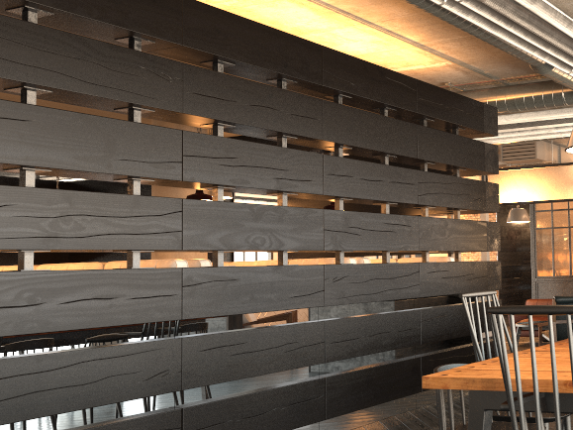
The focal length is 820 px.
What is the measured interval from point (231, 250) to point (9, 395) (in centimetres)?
146

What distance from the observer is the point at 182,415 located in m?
4.99

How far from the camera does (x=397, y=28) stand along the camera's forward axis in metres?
6.76

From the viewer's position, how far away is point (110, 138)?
474 cm

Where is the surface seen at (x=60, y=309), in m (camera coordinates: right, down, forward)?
(-1.00, 0.45, 4.49)

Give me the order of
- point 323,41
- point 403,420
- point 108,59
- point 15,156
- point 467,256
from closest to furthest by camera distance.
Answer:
point 15,156 < point 108,59 < point 403,420 < point 323,41 < point 467,256

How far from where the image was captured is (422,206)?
281 inches

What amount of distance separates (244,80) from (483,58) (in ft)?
9.80

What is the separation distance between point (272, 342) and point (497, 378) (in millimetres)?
3035

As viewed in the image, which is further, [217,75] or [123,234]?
[217,75]

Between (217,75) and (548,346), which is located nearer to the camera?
(548,346)

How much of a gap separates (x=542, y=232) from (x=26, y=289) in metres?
10.7

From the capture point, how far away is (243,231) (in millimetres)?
5400

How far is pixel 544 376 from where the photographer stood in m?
2.57

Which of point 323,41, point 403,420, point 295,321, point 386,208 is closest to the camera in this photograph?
point 295,321

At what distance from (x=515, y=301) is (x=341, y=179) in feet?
44.7

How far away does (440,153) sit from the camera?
7.22 metres

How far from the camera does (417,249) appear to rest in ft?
22.5

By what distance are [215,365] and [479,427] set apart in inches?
98.7

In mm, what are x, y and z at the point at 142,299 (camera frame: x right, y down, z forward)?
(-706, 444, 4830)

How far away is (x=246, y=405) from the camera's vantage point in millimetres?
5347

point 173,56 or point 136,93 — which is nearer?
point 136,93

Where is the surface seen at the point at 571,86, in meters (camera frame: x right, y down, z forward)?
(2.46, -1.16, 7.06)
